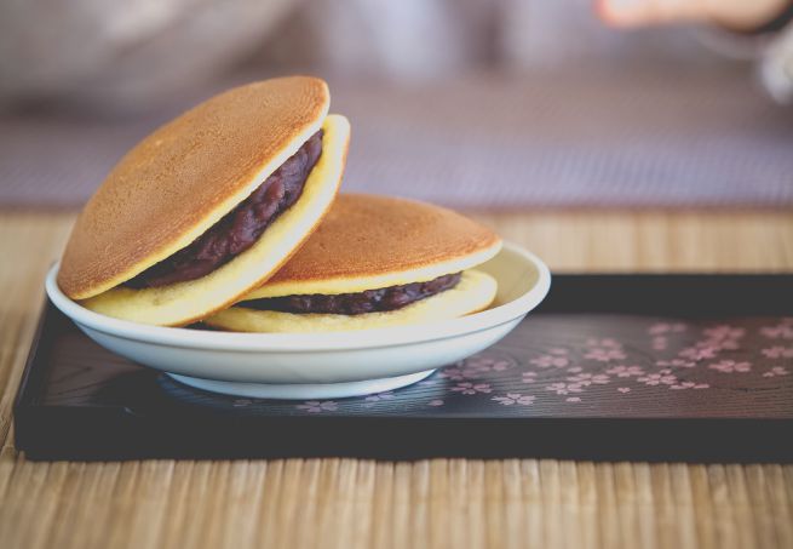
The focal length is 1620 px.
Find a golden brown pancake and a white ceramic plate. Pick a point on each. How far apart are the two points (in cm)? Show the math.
Golden brown pancake: at (377, 264), depth ≈ 46.7 cm
White ceramic plate: at (319, 349), depth ≈ 44.7 cm
Offset across the image ≈ 2.8 cm
Depth offset = 46.7 - 44.7 = 2.0 cm
Straight-line distance = sqrt(offset across the image^2 + depth offset^2) = sqrt(2.8^2 + 2.0^2) = 3.4 cm
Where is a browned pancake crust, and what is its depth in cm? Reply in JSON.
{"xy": [184, 178], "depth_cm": 47.0}
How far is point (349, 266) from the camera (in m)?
0.47
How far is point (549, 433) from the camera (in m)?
0.45
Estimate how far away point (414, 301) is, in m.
0.48
